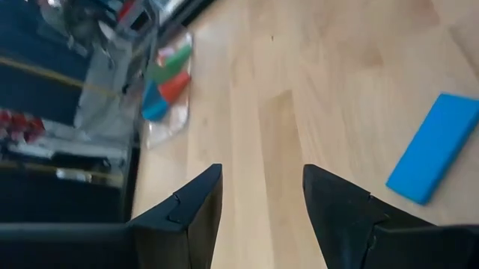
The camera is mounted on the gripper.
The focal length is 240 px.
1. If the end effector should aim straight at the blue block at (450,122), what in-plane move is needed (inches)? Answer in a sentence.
Pointing the fingers straight at the blue block at (450,122) calls for a shift of 5.0 inches to the right and 0.4 inches up.
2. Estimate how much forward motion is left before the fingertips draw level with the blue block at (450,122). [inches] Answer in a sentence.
The approach depth from the fingertips to the blue block at (450,122) is about 2.2 inches.
